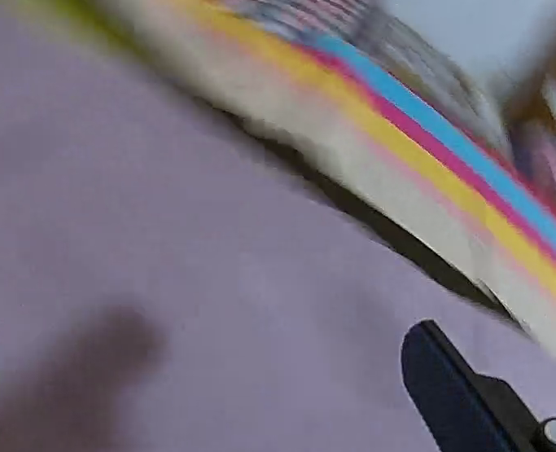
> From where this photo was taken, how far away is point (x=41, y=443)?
13.1 cm
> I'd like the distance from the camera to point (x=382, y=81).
46.4 cm
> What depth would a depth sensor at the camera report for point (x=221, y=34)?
34.9 cm
